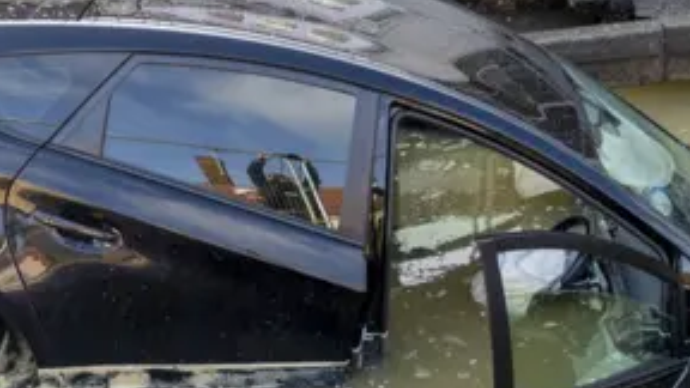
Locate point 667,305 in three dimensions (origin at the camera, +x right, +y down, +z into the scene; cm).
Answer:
(100, 35, 382)

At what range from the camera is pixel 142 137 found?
3.91 metres

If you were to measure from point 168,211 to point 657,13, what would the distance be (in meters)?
4.16

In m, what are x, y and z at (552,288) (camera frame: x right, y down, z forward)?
(0.62, 0.28, 3.69)

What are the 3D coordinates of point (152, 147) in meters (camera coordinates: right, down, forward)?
(-0.60, -0.15, 3.91)

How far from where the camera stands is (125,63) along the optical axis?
389 centimetres

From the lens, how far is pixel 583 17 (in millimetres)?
7519

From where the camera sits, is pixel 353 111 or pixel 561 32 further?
pixel 561 32

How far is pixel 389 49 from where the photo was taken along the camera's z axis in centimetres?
399

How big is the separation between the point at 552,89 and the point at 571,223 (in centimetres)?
47

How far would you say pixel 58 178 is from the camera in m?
3.87

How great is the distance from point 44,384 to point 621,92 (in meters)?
3.89

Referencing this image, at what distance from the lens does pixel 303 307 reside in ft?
12.9

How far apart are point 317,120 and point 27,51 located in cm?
93

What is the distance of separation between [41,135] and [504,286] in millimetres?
1537

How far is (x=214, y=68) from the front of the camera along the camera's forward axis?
3.88 meters

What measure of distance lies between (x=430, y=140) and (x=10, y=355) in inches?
61.3

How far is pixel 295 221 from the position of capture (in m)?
3.91

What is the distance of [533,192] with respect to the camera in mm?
4235

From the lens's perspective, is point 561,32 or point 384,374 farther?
point 561,32

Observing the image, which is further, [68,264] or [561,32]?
[561,32]
